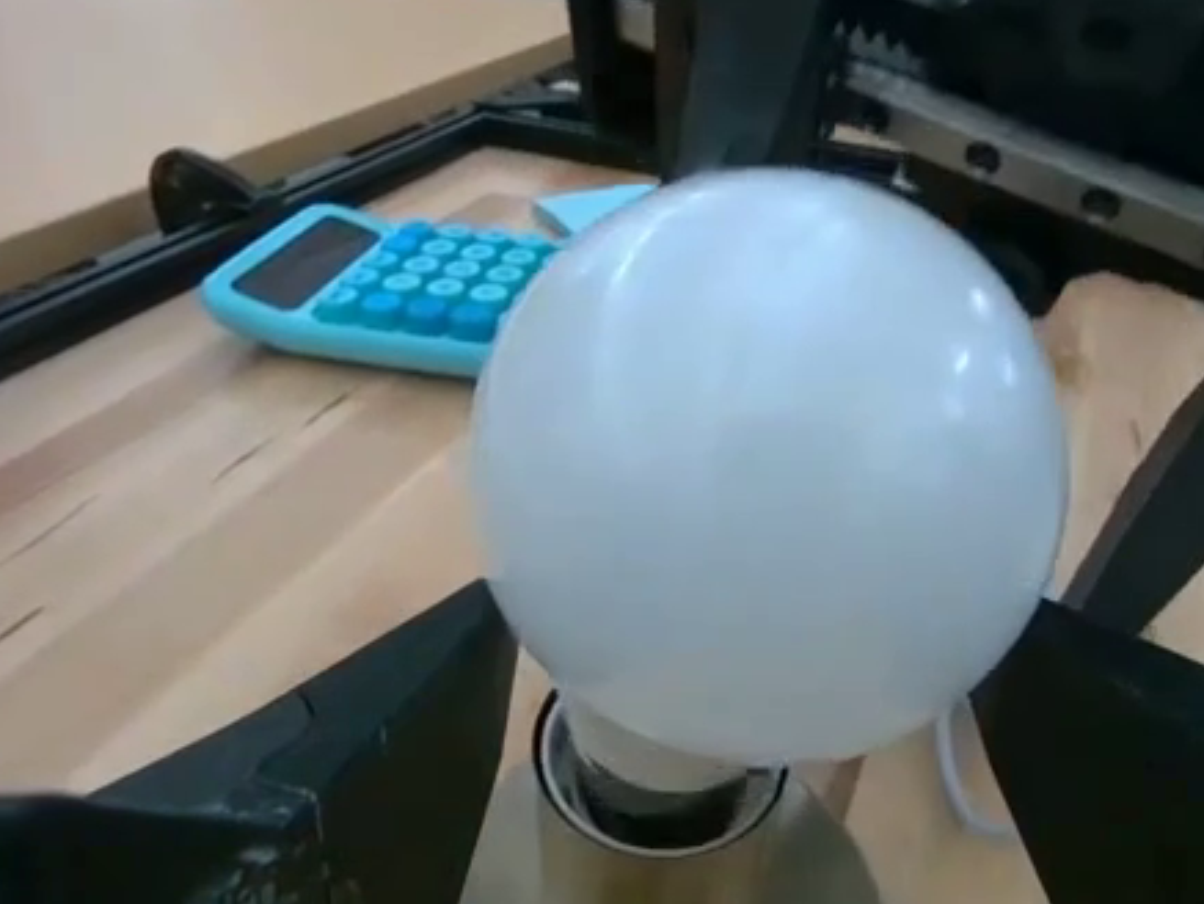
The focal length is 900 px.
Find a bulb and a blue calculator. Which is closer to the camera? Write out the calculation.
Bulb: at (772, 456), depth ≈ 7.1 cm
Blue calculator: at (362, 290), depth ≈ 37.7 cm
Comparison: 7.1 < 37.7
Closer to the camera: bulb
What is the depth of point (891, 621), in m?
0.07
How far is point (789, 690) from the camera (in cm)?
7.5
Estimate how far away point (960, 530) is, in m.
0.07
